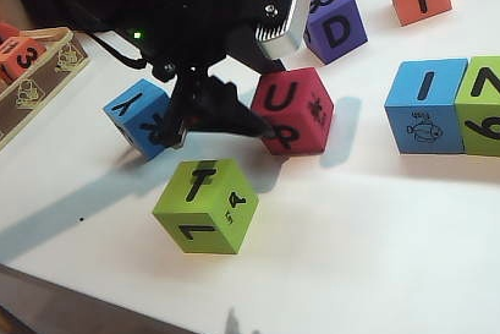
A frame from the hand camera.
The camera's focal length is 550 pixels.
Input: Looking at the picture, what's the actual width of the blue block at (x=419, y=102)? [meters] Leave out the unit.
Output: 0.048
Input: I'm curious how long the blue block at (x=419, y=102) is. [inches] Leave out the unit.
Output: 2.8
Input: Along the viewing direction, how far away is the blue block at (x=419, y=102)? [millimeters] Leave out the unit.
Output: 390
